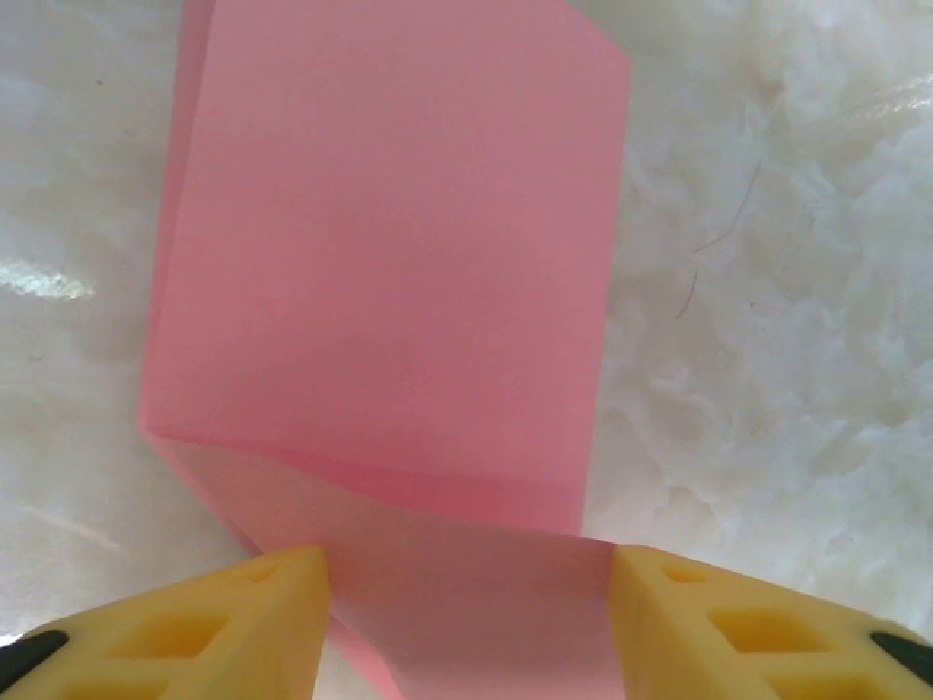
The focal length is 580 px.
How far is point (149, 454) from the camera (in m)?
0.104
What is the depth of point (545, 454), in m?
0.138
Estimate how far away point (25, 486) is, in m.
0.096
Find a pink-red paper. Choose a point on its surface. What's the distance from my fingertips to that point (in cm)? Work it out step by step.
Where the fingertips would meet: pixel (470, 572), depth ~ 9.3 cm
Pink-red paper: pixel (387, 234), depth ~ 11.8 cm
Ahead = object depth - fingertip depth = 11.8 - 9.3 = 2.5 cm
Right of the fingertips ~ -1.7 cm
Down from the fingertips ~ -6.0 cm
Straight-line distance = sqrt(ahead**2 + right**2 + down**2) = sqrt(2.5**2 + (-1.7)**2 + (-6.0)**2) = 6.7 cm
